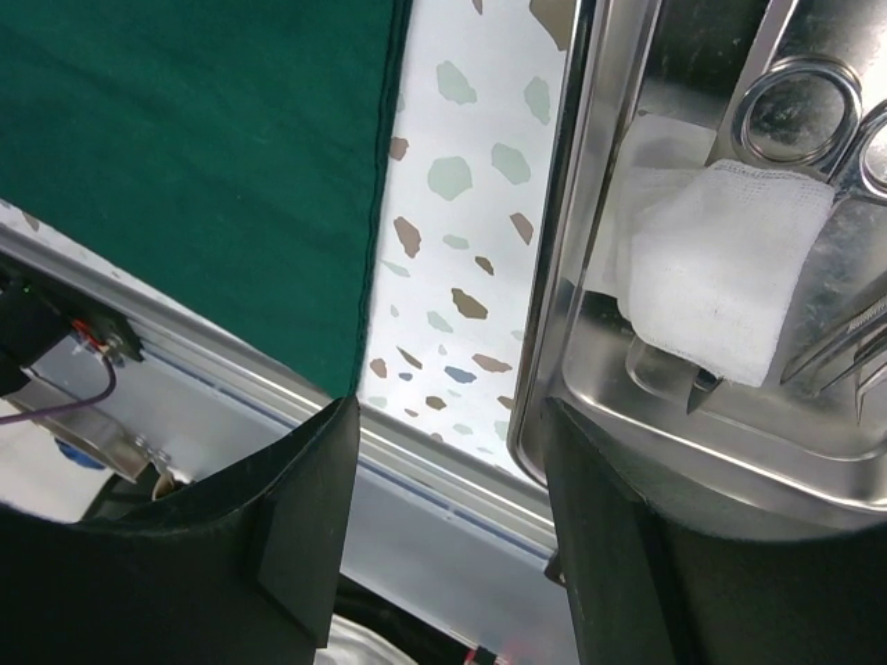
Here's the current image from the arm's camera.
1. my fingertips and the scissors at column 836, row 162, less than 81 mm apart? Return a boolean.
False
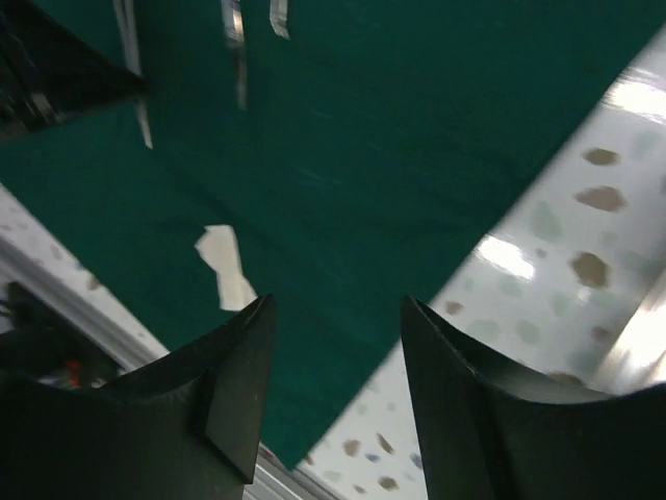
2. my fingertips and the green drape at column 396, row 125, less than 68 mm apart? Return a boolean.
False
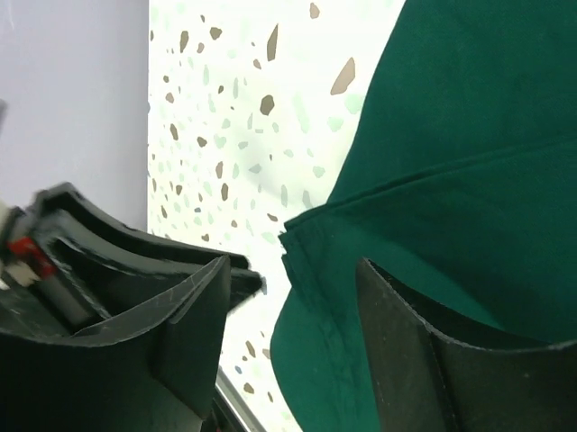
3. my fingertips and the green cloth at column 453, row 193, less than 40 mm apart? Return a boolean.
False
